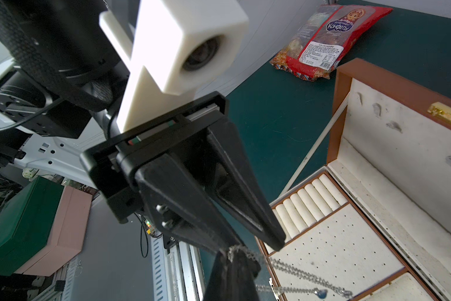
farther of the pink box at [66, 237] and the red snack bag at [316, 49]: pink box
